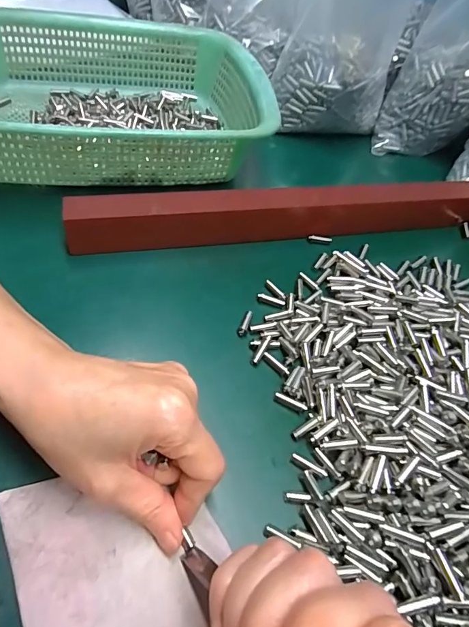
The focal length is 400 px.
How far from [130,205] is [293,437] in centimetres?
19.8

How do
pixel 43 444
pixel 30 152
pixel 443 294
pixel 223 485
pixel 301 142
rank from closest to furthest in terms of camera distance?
1. pixel 43 444
2. pixel 223 485
3. pixel 30 152
4. pixel 443 294
5. pixel 301 142

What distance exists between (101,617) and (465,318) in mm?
303

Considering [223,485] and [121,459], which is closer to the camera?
[121,459]

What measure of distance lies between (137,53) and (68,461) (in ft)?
1.46

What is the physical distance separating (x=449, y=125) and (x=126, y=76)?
1.226ft

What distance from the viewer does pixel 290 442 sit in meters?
0.25

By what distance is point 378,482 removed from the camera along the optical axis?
0.749 feet

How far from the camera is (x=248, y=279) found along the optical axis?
1.039 feet

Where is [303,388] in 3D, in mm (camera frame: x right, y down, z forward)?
(43, 47, 261)

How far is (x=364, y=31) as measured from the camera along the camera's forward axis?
435mm

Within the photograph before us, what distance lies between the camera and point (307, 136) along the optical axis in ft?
1.54

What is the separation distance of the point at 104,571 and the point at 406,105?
1.664ft

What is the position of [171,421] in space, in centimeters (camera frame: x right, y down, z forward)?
(-2.8, 4.6, 17.2)

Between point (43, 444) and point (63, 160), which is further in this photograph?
point (63, 160)

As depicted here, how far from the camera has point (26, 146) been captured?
0.946 feet

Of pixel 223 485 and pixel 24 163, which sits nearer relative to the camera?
pixel 223 485

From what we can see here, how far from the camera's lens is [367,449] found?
23.8 centimetres

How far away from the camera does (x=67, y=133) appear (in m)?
0.28

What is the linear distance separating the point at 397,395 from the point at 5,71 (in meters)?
0.49

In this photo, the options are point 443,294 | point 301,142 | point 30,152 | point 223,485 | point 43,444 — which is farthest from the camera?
point 301,142

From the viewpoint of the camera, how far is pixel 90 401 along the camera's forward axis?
0.17 metres

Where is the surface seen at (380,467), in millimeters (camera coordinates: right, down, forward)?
(80, 84, 231)
